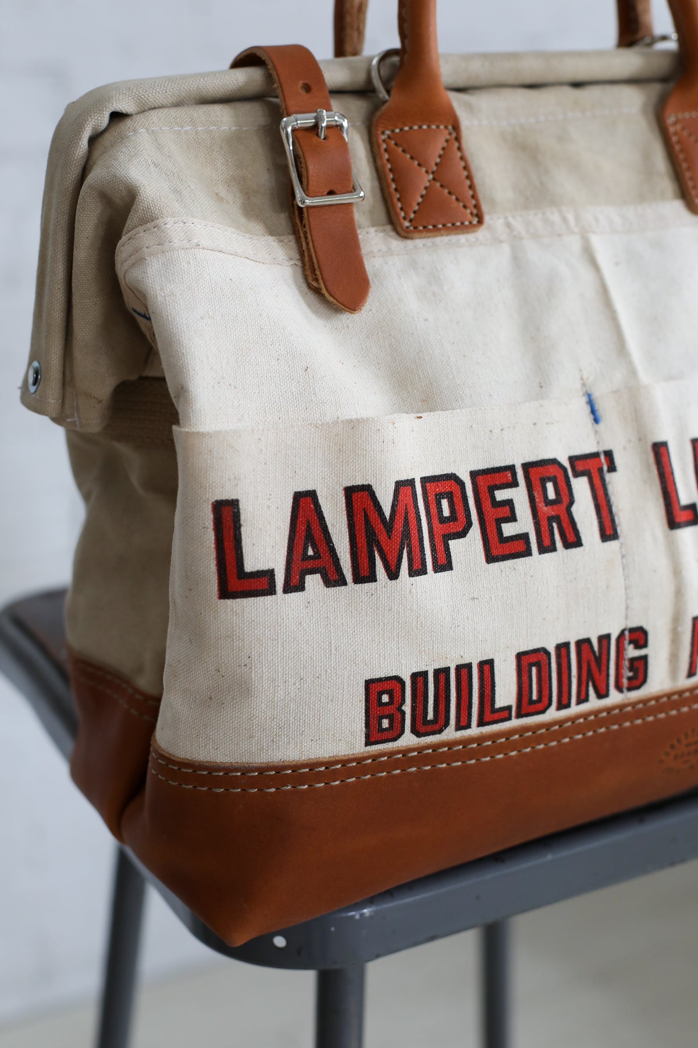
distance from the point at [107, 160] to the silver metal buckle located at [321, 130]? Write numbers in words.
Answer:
Four inches.
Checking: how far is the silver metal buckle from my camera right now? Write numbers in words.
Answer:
Twenty-five inches.
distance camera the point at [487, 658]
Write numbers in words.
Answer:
Twenty-five inches.
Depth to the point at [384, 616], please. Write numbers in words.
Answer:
Twenty-five inches.
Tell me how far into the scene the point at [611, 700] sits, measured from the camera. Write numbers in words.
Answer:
Twenty-seven inches.
